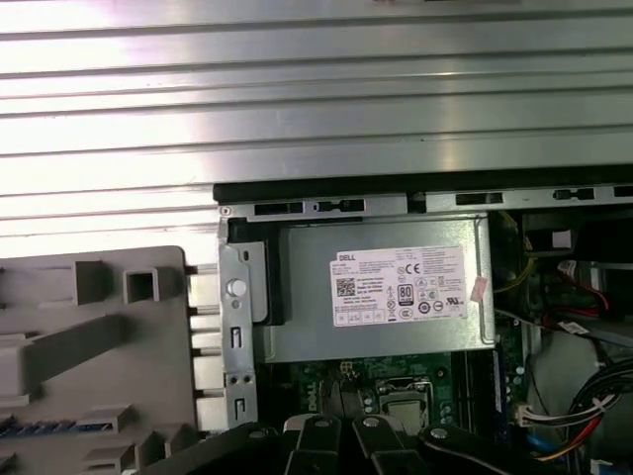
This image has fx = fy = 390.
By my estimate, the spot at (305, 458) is 93 millimeters from the camera.
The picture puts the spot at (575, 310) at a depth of 322 millimeters.
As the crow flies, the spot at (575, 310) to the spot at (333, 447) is 305 millimeters.
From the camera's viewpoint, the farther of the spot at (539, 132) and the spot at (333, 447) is the spot at (539, 132).
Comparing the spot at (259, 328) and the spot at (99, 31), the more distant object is the spot at (99, 31).
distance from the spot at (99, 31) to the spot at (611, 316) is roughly 523 millimeters
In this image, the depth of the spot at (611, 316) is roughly 298 millimeters.
